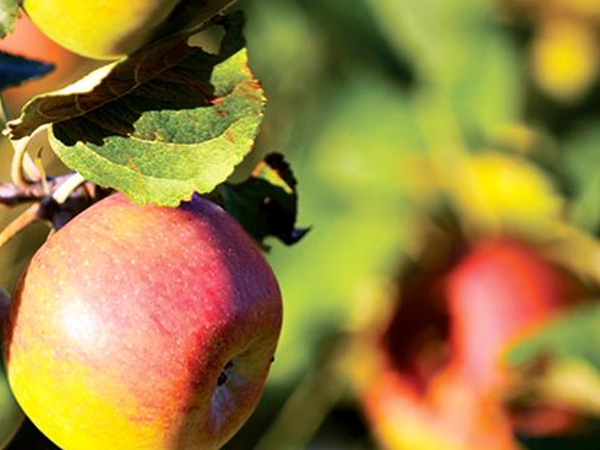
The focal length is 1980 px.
I'm curious how wide the green leaf near <157, 119> is.
A) 2.4 in
B) 1.5 in
C) 4.1 in
D) 0.9 in
Answer: B) 1.5 in
gripper aperture needed for the apple near <142, 334>?
A) 5.9 in
B) 2.7 in
Answer: B) 2.7 in
Using depth, how far is the green leaf near <157, 119> from the apple near <142, 334>?
A) 2.0 in
B) 1.4 in
C) 1.0 in
Answer: A) 2.0 in
